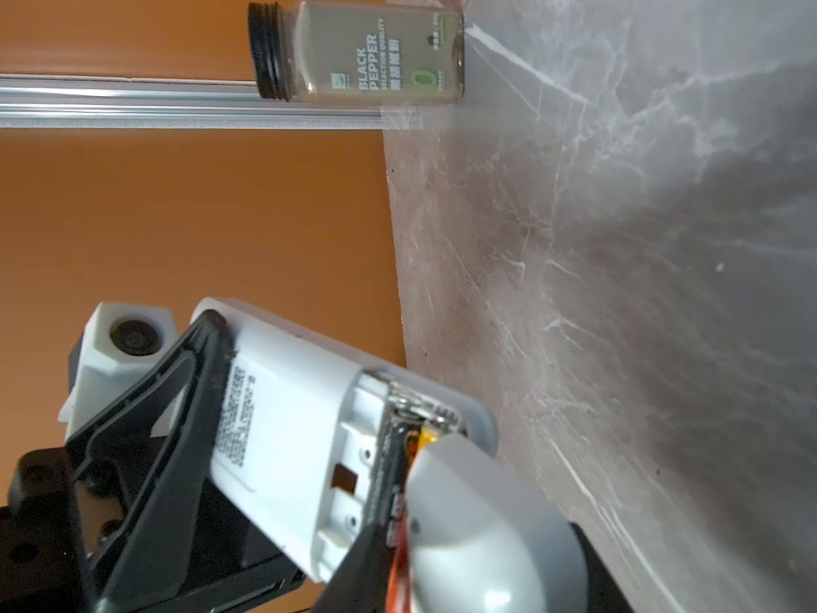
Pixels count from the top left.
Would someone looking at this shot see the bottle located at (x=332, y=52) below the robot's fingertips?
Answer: No.
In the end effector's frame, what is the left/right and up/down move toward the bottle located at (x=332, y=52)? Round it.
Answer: It's 6 cm left and 9 cm up.
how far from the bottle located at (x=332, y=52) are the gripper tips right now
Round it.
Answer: Close to 22 cm.
